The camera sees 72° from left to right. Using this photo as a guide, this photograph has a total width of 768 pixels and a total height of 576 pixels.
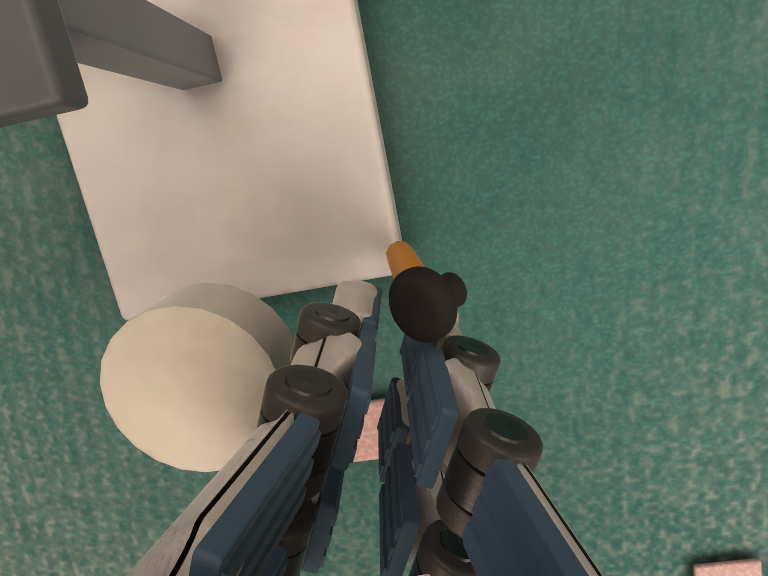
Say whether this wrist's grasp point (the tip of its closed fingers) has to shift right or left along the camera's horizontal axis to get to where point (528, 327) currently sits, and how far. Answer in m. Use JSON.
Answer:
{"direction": "right", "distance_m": 0.063}

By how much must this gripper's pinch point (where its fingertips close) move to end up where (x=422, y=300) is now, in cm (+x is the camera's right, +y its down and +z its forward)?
(1.0, -2.6, -3.1)

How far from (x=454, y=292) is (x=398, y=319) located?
1.5 cm

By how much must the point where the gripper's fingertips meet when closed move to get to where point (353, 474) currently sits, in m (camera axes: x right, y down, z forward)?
(-0.013, 0.059, 0.100)

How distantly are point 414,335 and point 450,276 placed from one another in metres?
0.017

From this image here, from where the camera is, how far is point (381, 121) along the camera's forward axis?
8.14 inches

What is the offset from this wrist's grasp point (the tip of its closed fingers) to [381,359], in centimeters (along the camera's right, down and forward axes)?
(0.0, 0.3, 8.5)

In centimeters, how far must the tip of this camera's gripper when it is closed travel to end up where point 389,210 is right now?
7.7

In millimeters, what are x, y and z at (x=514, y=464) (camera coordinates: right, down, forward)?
(22, 30, 89)

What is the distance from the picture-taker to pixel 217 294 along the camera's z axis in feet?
0.490

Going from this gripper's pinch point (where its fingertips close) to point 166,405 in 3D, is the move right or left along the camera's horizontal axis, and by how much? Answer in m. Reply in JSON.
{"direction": "left", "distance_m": 0.059}

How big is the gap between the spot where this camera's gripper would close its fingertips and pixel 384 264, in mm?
67

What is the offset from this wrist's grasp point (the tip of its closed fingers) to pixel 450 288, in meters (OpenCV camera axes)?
(0.016, -0.029, -0.031)

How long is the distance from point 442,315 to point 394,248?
0.068 meters

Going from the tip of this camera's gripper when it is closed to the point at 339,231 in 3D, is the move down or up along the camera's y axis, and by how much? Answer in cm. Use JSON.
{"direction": "up", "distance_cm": 5.0}

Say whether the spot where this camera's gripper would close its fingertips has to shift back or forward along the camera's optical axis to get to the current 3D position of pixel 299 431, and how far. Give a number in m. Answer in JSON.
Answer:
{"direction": "back", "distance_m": 0.065}

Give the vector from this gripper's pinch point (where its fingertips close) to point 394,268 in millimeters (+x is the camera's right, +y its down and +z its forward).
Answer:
(5, -35, 8)

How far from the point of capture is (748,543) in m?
0.241

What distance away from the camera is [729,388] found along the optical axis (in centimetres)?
22.3

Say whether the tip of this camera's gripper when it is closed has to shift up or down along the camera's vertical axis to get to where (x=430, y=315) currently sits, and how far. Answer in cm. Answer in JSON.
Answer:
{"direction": "up", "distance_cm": 2.3}
